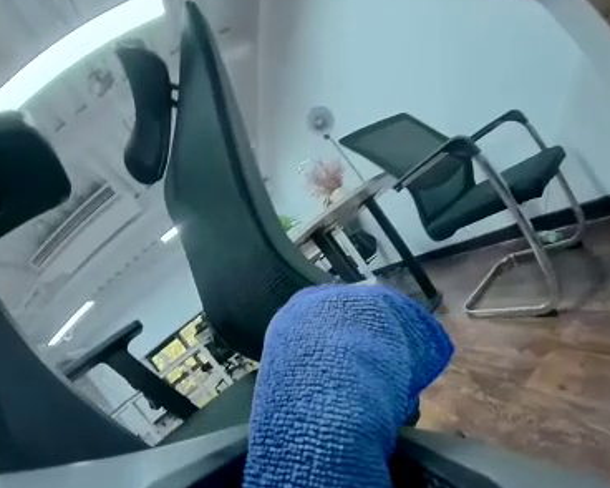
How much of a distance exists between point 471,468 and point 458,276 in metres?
1.670

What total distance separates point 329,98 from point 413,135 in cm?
122.5

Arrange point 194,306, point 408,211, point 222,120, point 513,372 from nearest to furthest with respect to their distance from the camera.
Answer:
point 222,120, point 513,372, point 408,211, point 194,306

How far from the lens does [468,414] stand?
0.485 m

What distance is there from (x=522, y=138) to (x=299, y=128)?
2199mm

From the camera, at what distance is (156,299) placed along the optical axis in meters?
4.627

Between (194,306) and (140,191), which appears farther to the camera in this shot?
(194,306)

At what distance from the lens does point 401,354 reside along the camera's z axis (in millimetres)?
75

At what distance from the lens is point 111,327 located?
4216mm

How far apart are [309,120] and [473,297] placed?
1212 mm

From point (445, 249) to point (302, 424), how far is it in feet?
7.262

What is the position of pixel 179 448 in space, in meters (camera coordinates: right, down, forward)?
(-0.041, 0.061, 0.057)

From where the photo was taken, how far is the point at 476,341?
74.5 centimetres

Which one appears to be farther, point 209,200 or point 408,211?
point 408,211

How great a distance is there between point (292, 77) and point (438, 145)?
177.7 cm

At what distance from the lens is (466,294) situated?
112.2cm

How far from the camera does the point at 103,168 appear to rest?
258.5 centimetres

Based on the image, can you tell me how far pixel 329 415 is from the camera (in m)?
0.054

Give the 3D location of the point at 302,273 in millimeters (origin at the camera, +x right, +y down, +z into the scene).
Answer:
(-2, 26, 223)

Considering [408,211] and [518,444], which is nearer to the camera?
[518,444]

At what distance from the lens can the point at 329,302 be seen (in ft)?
0.291

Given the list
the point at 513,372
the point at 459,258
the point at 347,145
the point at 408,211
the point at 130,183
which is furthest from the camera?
the point at 130,183

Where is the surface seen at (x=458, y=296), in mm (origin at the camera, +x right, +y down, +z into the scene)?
(821, 252, 1179)
